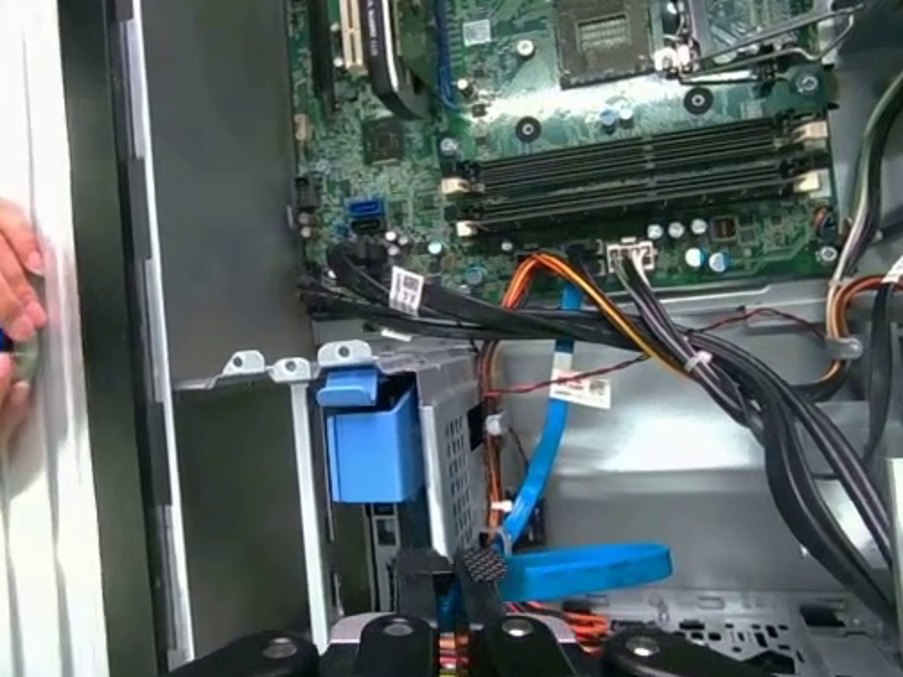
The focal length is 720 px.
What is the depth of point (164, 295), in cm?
22.3
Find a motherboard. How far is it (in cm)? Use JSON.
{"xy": [569, 61], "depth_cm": 32.9}
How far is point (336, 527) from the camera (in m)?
0.219
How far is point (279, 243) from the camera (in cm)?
34.0
